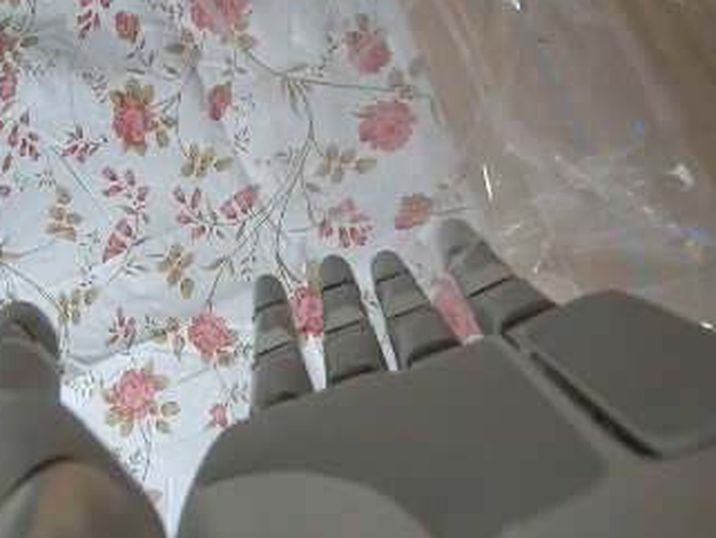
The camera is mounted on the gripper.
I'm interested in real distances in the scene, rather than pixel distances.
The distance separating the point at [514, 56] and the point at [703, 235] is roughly 15.9 centimetres.
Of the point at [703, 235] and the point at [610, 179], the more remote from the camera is the point at [610, 179].
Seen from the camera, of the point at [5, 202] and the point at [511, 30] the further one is the point at [5, 202].
